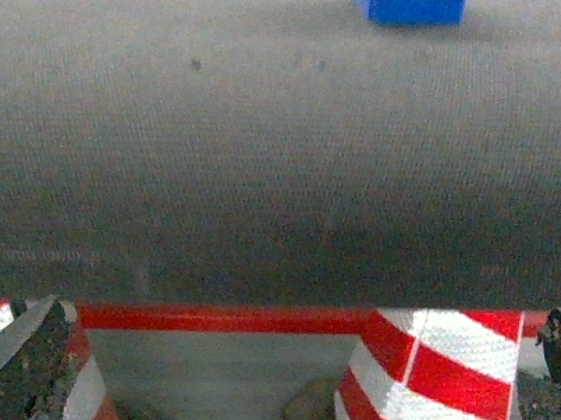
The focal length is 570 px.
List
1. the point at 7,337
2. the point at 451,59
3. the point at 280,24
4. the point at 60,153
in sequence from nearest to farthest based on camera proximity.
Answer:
the point at 7,337 < the point at 60,153 < the point at 451,59 < the point at 280,24

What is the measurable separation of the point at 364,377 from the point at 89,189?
0.69 m

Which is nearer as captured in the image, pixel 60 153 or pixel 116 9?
pixel 60 153

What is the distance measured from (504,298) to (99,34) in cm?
18.9

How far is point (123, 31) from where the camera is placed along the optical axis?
233mm

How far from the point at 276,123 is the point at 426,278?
0.251 feet

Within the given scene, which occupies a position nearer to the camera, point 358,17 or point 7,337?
point 7,337

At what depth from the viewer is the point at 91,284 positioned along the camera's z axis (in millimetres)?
194

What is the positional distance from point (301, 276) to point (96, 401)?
0.60 metres

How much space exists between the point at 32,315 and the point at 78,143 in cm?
9.7

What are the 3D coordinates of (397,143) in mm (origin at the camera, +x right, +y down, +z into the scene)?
(37, -21, 179)

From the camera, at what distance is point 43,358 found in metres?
0.09

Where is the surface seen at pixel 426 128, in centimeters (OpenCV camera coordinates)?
(4.7, -2.6, 18.2)

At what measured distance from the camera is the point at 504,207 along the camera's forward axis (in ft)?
0.59

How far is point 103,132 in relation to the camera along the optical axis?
0.18 m

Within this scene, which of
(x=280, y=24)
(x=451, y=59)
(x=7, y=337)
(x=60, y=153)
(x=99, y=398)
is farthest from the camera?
(x=99, y=398)

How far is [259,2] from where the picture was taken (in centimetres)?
28.1

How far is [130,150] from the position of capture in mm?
180

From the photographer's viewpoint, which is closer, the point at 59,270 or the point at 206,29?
the point at 59,270

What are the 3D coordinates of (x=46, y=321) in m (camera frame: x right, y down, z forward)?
(-0.039, 0.019, 0.093)

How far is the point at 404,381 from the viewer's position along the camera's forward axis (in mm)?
685

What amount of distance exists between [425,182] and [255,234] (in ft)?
0.18

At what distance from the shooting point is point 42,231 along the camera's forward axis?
18.2 centimetres
